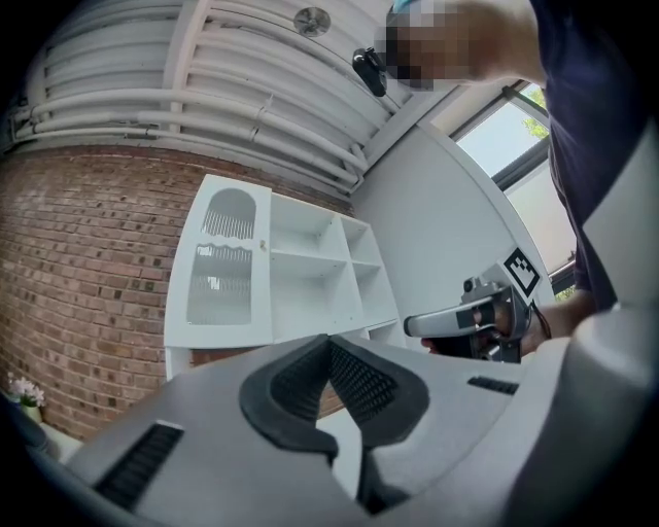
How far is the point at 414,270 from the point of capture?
1.057m

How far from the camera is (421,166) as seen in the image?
1.050m

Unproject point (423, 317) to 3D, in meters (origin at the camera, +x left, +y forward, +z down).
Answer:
(-0.105, 0.151, 0.061)

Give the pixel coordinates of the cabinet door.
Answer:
[219, 270]

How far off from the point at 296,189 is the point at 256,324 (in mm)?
1216

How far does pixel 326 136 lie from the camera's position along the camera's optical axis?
4.267 feet

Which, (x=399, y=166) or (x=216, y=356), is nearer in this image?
(x=216, y=356)

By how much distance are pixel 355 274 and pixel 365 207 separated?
35.18 inches

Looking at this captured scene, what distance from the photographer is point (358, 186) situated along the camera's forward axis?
64.21 inches

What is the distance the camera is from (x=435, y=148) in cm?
94.6

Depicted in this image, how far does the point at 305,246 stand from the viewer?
3.197 feet

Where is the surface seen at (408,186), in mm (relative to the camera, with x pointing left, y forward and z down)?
(-666, 1153, -639)

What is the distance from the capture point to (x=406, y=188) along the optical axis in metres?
1.166

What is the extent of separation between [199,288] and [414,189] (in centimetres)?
145.6

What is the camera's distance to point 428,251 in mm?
985

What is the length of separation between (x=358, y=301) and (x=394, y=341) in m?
0.374

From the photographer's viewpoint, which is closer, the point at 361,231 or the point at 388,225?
the point at 361,231

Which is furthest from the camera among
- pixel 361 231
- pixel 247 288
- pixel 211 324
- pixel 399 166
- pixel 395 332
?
pixel 399 166
